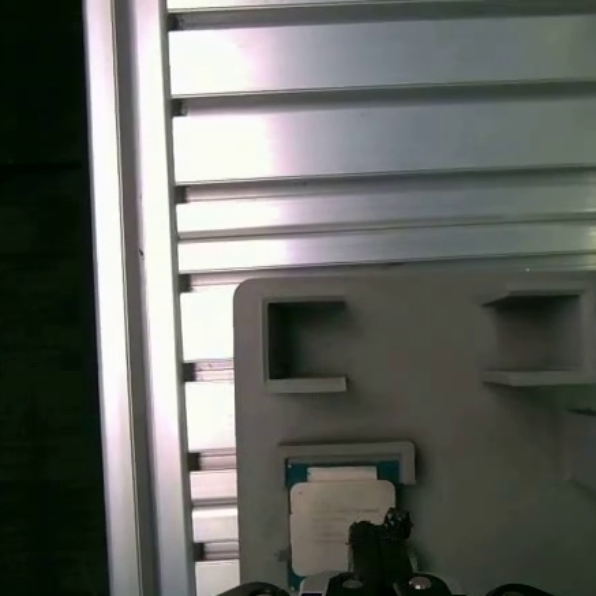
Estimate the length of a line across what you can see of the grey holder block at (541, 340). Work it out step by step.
Real size ≈ 3.7 cm
Opposite edges: (541, 284), (541, 385)
Size in the image = 385 − 284 = 101 px
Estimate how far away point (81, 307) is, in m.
1.07
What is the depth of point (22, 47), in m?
1.06
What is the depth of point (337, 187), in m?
0.24
